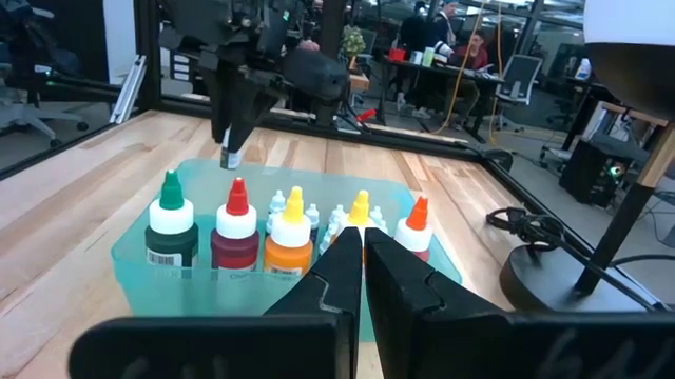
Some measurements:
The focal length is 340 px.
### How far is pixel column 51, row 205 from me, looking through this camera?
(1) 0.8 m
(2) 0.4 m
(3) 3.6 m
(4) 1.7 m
2

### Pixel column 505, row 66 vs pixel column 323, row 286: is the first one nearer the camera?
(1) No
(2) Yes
1

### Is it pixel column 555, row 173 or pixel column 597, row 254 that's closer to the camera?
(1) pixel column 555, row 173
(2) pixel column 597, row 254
2

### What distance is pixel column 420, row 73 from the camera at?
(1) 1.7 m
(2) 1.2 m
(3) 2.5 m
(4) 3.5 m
4

